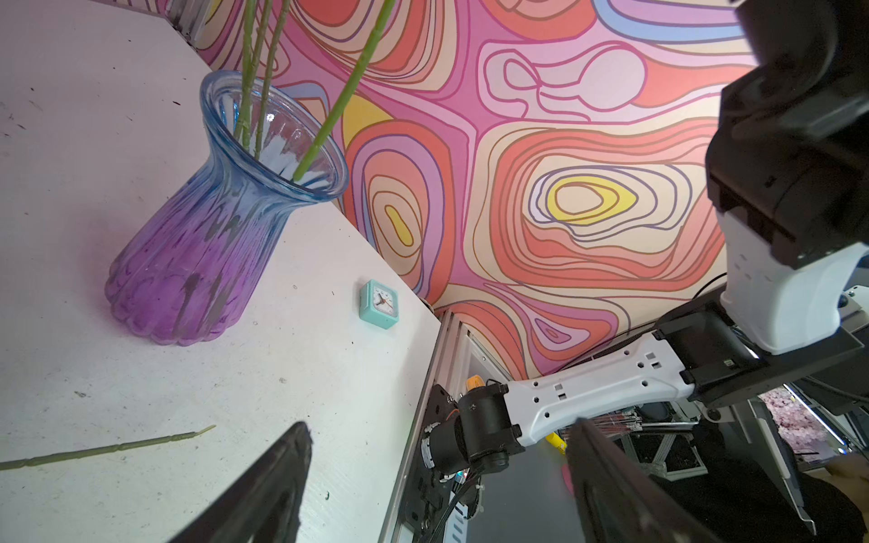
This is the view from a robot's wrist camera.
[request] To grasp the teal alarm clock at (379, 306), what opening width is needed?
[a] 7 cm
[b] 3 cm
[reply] [a]
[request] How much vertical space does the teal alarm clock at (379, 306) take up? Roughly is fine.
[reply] 3 cm
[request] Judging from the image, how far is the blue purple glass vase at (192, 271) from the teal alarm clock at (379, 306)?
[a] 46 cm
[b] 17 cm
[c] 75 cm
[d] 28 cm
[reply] [d]
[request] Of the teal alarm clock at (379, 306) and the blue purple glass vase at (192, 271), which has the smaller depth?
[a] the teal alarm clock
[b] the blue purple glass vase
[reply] [b]
